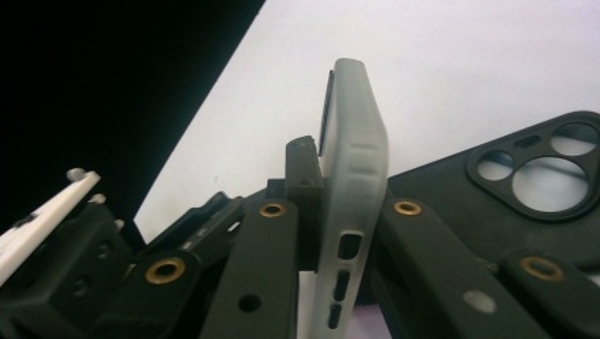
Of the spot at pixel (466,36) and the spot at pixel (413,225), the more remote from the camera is the spot at pixel (466,36).
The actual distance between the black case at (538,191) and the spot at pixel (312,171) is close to 5.5 in.
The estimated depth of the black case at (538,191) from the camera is 6.3 in.
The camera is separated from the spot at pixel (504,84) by 7.6 in.
